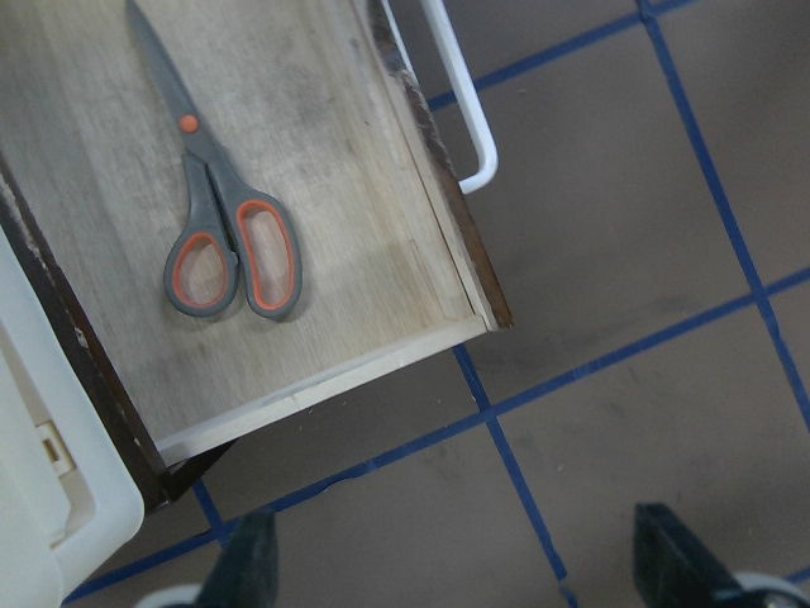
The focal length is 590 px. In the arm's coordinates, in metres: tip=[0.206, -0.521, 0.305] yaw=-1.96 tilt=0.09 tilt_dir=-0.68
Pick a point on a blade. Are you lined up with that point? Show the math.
Blade: pixel (165, 72)
Going straight down, the gripper lands at: (415, 372)
Offset right in the picture ≈ -0.144 m
Offset up in the picture ≈ 0.192 m
Picture right, in the arm's axes = (cos(yaw), sin(yaw)) = (cos(-1.96), sin(-1.96)) = (-0.379, -0.925)
Picture up, in the arm's axes = (-sin(yaw), cos(yaw)) = (0.925, -0.379)
Move = offset right * picture right + offset up * picture up = -0.144 * (-0.379, -0.925) + 0.192 * (0.925, -0.379) = (0.232, 0.060) m
Goal = tip + move = (0.206, -0.521) + (0.232, 0.060) = (0.438, -0.461) m
Distance to move = sqrt(0.232^2 + 0.060^2) = 0.240 m
Lined up (within 0.02 m)? 0.240 >= 0.02, so no
